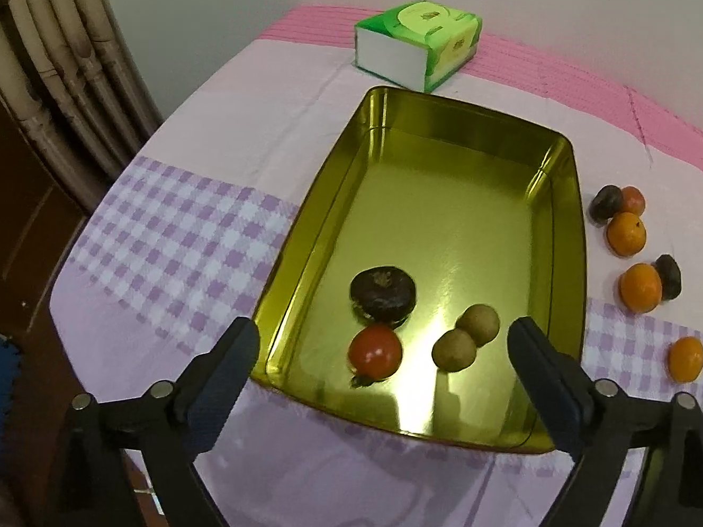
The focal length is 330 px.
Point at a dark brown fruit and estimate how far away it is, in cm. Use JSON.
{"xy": [381, 291], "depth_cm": 18.6}
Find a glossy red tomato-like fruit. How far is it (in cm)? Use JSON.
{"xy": [375, 353], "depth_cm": 16.7}
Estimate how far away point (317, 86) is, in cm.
32.8
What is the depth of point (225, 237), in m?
0.228
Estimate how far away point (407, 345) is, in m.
0.194
